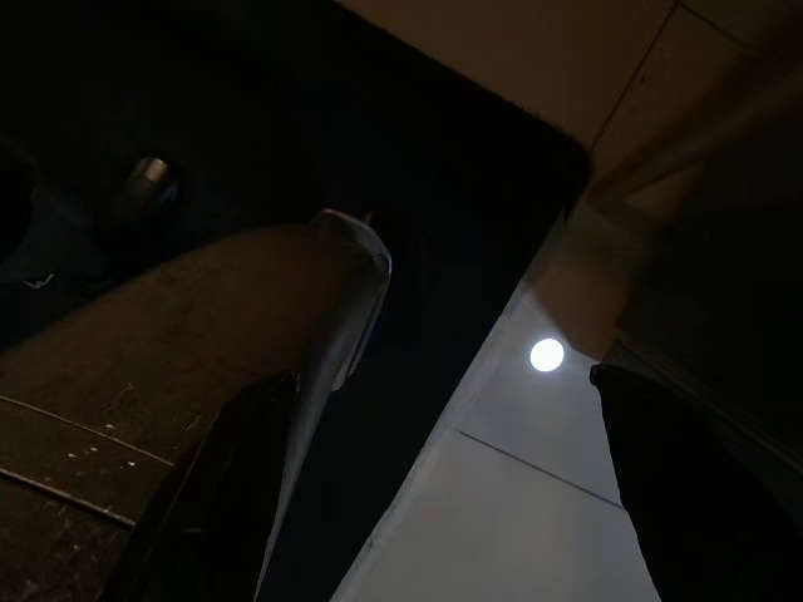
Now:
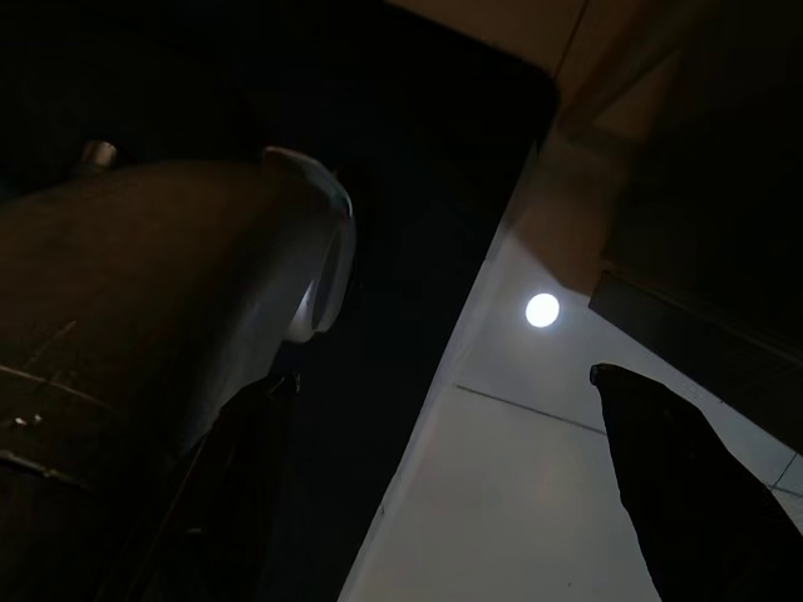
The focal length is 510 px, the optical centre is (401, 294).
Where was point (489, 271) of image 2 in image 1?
[505, 325]
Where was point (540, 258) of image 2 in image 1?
[554, 319]
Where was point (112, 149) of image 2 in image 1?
[163, 166]
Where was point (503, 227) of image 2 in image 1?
[524, 284]
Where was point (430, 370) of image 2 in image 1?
[436, 413]
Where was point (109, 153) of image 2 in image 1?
[160, 169]
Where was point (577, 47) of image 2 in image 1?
[614, 125]
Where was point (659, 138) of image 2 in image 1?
[682, 221]
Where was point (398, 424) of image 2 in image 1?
[397, 461]
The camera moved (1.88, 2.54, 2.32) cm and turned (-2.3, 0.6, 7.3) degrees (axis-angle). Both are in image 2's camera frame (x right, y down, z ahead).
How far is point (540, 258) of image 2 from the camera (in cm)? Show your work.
Match in image 1: (554, 319)
Lens distortion: small
Without the rotation = (554, 319) rotated by (2.3, -0.6, -7.3) degrees = (549, 279)
Shift in y = 279 - 258 = 21 px
Pixels from centre = 279 - 294 = -15 px
Depth = (focal length · move down - pixels from centre · move ahead) / shift = (510 · 2.54 - (-15) · 2.32) / 21 = (1295.4 - (-34.8)) / 21 = 1330.2 / 21 = 63.3 cm
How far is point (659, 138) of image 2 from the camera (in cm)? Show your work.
Match in image 1: (682, 221)
Lens distortion: small
Without the rotation = (682, 221) rotated by (2.3, -0.6, -7.3) degrees = (664, 166)
Shift in y = 166 - 138 = 28 px
Pixels from centre = 166 - 294 = -128 px
Depth = (focal length · move down - pixels from centre · move ahead) / shift = (510 · 2.54 - (-128) · 2.32) / 28 = (1295.4 - (-296.96)) / 28 = 1592.36 / 28 = 56.9 cm
